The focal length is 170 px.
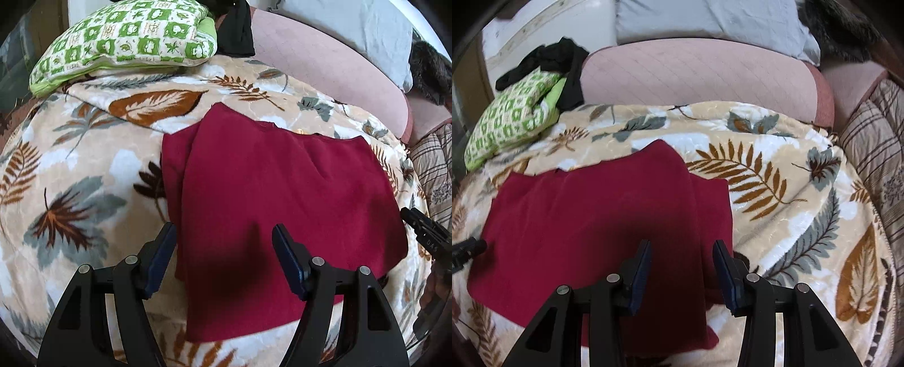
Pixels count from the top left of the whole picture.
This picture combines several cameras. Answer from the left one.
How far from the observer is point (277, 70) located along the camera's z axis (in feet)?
1.112

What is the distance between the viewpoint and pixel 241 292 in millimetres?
114

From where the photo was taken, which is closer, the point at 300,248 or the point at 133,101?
the point at 300,248

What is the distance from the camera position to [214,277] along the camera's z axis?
11.7 cm

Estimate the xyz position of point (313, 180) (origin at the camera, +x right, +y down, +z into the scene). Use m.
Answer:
(0.109, -0.006, 0.190)

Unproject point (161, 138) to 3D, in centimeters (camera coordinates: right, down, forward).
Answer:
(-8.3, -6.2, 21.5)

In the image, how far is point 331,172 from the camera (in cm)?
20.7

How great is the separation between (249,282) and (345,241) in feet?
0.402

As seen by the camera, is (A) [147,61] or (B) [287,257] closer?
(B) [287,257]

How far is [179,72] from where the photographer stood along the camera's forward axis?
0.322 metres

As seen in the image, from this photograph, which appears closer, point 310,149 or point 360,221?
point 360,221

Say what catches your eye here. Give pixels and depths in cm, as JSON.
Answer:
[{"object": "red garment", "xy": [282, 184], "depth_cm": 17.8}]

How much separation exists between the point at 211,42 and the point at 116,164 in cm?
29.2

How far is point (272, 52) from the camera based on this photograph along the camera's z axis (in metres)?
0.318

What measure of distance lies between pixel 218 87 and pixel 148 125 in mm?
167

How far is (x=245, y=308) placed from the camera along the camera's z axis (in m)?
0.109

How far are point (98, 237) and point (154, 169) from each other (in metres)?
0.100

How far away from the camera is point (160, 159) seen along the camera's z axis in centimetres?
20.0
